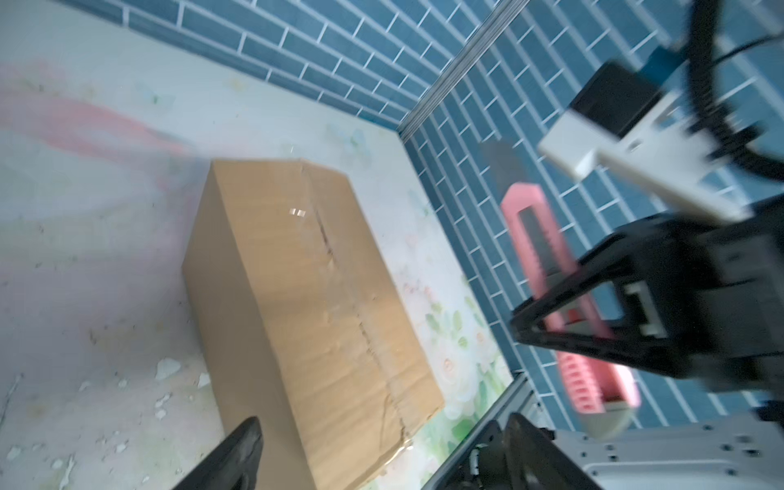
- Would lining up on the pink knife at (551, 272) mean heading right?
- yep
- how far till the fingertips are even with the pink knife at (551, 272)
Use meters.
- roughly 0.091 m
